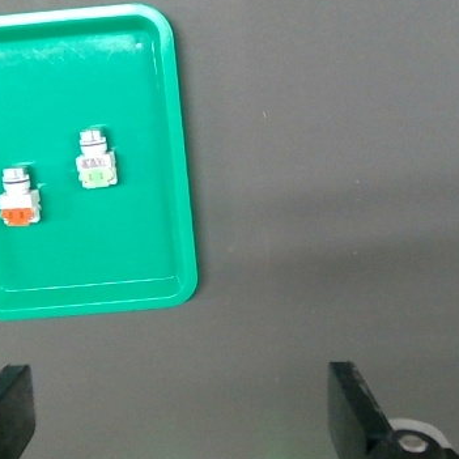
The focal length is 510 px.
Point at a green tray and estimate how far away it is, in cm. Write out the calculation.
Position in the image: (15, 83)
Opposite edges: (41, 12), (71, 314)
Apparent span = sqrt((71 - 41)^2 + (314 - 12)^2) = 303 px
Real span ≈ 33.0 cm
Distance from the camera = focal length * real span / apparent span = 510 * 33.0 / 303 = 55.5 cm
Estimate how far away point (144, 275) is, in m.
0.604
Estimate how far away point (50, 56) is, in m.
0.536
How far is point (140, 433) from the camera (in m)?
0.662
